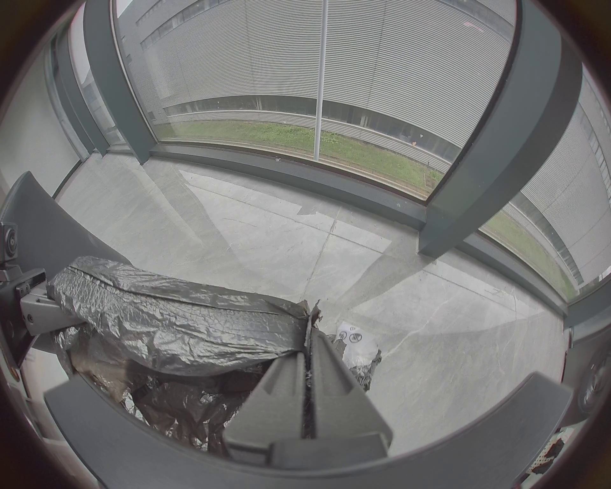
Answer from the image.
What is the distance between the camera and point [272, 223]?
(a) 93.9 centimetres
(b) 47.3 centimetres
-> (b)
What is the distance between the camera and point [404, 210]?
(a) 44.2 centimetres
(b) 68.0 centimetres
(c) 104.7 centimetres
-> (a)
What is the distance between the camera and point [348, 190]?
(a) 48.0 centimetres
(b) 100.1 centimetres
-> (a)
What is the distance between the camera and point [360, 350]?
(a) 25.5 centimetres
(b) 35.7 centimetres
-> (a)
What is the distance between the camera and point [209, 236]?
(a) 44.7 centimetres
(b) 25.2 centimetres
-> (a)
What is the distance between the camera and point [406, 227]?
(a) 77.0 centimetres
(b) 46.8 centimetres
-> (b)
